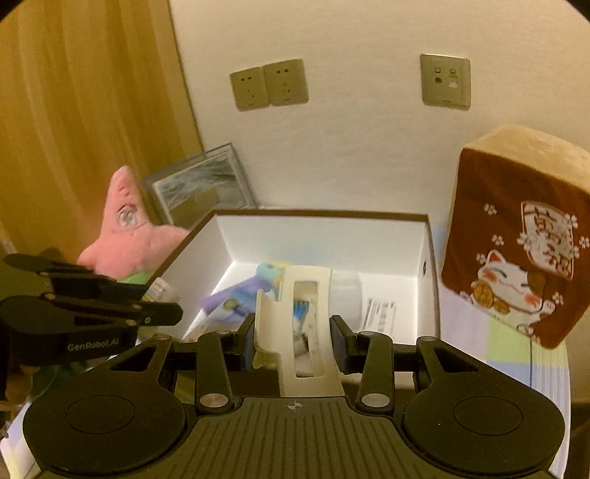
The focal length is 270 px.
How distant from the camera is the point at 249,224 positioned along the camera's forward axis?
0.45m

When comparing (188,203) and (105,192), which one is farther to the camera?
(188,203)

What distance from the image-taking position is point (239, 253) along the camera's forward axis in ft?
1.64

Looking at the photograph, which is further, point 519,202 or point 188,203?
point 188,203

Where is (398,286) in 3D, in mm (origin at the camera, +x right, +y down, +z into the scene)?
(161, 48, 403)

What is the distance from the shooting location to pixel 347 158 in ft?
1.67

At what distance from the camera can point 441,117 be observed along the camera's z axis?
1.233ft

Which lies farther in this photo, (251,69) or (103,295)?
(251,69)

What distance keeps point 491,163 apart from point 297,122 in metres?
0.38

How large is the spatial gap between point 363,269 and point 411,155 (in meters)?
0.23

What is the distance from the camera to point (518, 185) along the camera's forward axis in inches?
8.61

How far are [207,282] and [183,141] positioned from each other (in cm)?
36.5

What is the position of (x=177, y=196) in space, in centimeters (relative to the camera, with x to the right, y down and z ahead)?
(-25.1, -12.7, 54.8)

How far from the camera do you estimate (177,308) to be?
0.20 metres

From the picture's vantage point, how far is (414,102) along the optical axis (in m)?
0.39

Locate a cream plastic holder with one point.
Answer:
[308,332]

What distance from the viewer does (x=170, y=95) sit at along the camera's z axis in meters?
0.51

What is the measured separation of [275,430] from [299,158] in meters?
0.56
